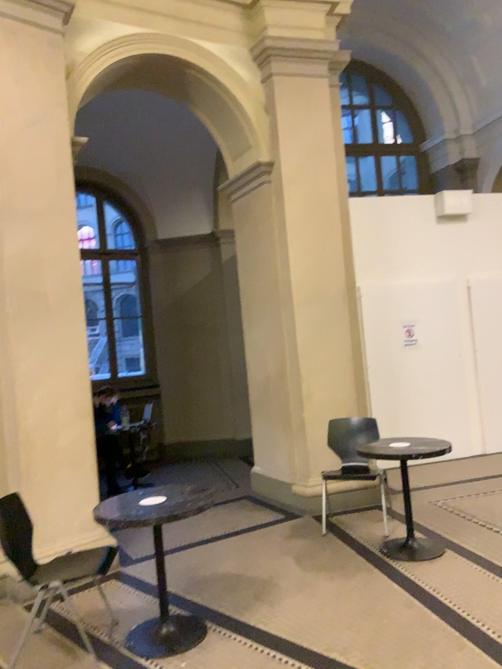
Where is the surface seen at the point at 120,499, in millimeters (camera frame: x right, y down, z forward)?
(-678, 900, 2912)

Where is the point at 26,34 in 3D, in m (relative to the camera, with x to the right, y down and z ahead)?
(-1.58, -2.07, 3.92)

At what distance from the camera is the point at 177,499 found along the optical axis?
9.41 feet

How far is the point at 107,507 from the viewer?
285cm

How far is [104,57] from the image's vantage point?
14.3 feet

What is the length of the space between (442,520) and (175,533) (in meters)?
2.08

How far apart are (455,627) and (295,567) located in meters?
1.12

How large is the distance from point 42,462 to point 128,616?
122 cm

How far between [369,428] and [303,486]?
30.3 inches

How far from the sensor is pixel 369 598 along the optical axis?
310 cm

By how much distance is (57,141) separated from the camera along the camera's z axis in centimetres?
404

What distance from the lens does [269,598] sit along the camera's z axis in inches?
126

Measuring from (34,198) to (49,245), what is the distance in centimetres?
34

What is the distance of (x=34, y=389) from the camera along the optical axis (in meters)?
3.83

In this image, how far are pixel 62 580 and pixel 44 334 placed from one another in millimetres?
1640

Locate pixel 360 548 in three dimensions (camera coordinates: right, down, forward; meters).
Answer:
(0.76, 1.52, 3.81)

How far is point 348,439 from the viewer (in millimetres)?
4539

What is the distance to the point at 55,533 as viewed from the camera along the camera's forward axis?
3803 mm
